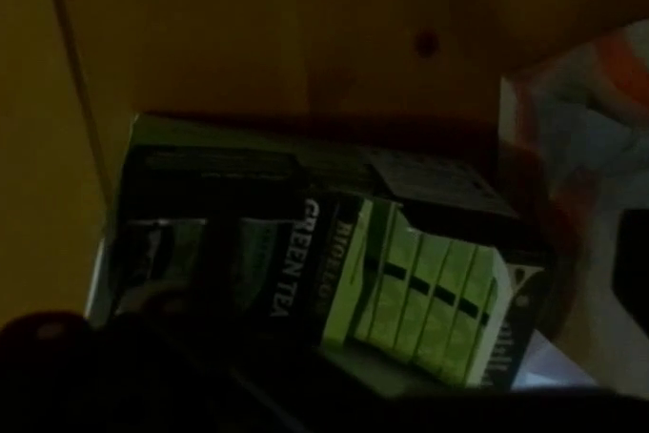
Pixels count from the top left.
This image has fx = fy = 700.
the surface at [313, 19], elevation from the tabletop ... 0.000 m
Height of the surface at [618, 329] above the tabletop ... 0.090 m
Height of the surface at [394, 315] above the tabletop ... 0.072 m
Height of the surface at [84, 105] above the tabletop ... 0.000 m
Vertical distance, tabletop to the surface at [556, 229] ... 0.048 m
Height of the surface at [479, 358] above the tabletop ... 0.080 m
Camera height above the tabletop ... 0.245 m
